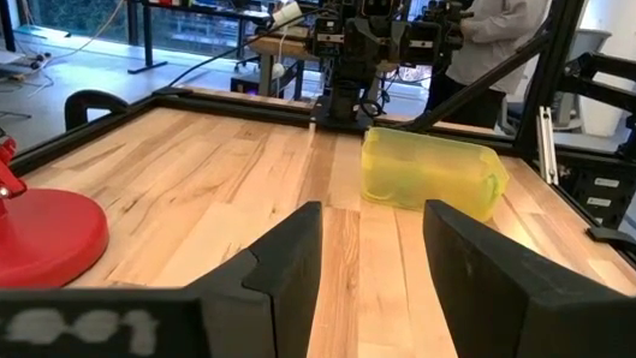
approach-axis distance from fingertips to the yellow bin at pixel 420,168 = 35.6 cm
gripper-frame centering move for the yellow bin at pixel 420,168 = 8.7 cm right, 13.2 cm down
